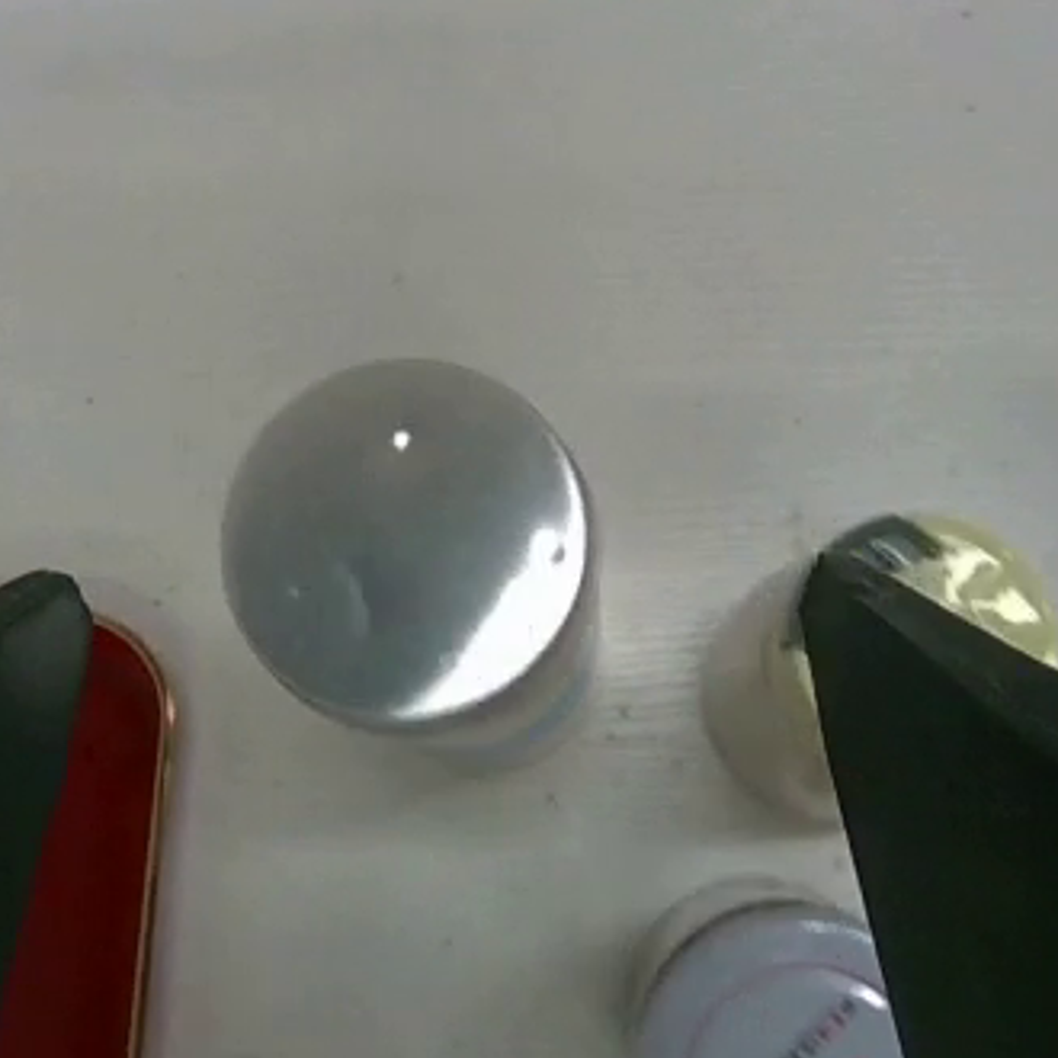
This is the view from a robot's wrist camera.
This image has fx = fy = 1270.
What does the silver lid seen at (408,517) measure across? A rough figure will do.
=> 6 cm.
